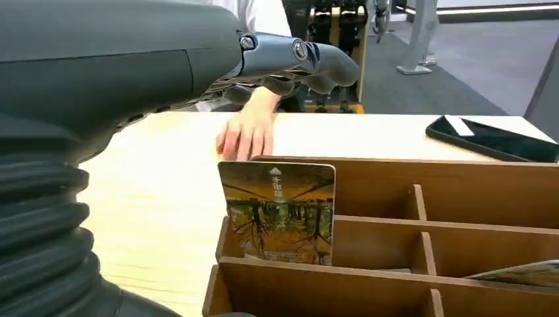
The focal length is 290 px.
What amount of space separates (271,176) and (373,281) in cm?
6.1

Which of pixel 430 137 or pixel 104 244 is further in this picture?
pixel 430 137

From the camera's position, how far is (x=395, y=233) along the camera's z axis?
133mm

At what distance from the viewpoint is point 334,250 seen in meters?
0.144

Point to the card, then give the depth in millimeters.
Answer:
(277, 212), 133 millimeters

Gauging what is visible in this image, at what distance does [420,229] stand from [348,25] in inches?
80.28

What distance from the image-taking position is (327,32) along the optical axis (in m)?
1.965

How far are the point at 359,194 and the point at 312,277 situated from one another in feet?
0.179

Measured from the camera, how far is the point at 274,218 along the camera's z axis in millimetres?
135

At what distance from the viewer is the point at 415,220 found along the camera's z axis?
131 millimetres

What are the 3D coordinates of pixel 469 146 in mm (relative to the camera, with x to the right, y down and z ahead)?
(275, -20, 410)

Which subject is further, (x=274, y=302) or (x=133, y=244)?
(x=133, y=244)

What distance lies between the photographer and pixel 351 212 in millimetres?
162

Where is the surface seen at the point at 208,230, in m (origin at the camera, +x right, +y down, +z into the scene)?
(-0.075, 0.075, 0.304)

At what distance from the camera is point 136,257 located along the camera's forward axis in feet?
0.912

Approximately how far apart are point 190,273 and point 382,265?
184 millimetres

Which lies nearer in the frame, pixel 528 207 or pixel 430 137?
pixel 528 207

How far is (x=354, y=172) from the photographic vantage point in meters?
0.150
